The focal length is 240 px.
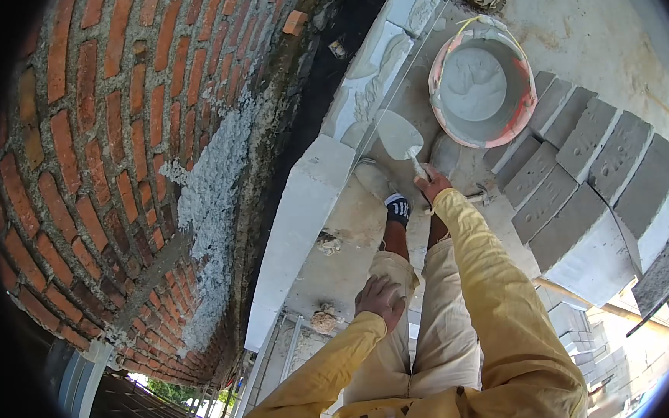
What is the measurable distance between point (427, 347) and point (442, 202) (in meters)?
0.33

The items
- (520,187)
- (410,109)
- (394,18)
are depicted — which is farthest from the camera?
(410,109)

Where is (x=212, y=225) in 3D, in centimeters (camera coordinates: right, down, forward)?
(-61.5, 9.1, 107.6)

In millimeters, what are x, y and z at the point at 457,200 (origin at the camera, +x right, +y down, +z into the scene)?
(254, -15, 442)

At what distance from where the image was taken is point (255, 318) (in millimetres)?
880

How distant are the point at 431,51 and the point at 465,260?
585mm

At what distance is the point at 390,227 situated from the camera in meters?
0.72

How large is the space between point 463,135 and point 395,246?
0.36 m

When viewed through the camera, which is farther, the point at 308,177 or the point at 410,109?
the point at 410,109

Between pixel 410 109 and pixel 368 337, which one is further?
pixel 410 109

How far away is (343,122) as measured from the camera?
535mm

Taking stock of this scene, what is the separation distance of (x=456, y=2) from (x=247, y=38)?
0.67 metres

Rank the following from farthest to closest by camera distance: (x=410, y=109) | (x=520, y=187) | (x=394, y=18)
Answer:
(x=410, y=109), (x=520, y=187), (x=394, y=18)

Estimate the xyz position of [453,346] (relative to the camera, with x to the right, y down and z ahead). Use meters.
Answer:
(0.253, 0.309, 0.406)

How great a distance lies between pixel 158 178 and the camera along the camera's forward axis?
53.3 cm

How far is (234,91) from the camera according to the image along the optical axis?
0.72 meters

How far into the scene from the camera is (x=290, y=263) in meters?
0.57

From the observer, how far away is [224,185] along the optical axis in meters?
1.01

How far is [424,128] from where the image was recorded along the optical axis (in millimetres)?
675

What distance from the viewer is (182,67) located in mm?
410

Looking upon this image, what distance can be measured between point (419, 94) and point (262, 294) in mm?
803

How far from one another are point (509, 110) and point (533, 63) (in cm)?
26.6
